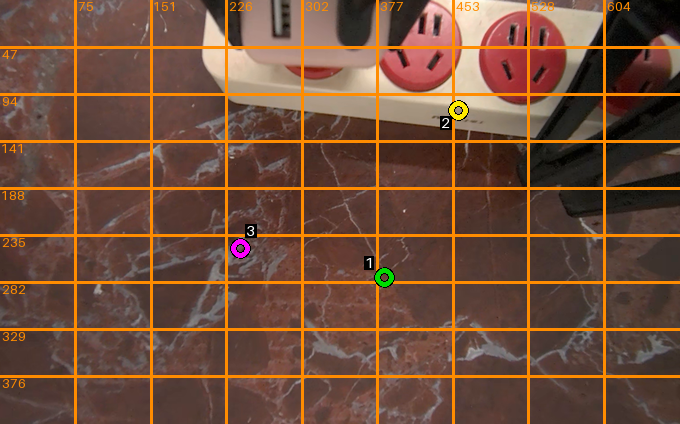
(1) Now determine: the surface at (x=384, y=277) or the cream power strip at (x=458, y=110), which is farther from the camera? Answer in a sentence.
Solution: From the camera's viewpoint, the farther of the surface at (x=384, y=277) and the cream power strip at (x=458, y=110) is the surface at (x=384, y=277).
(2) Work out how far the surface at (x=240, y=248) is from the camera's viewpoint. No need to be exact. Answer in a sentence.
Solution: The surface at (x=240, y=248) has a depth from the camera of 16 cm.
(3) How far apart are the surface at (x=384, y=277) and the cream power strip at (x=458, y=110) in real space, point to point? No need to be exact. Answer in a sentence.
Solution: As the crow flies, the surface at (x=384, y=277) to the cream power strip at (x=458, y=110) is 8 cm.
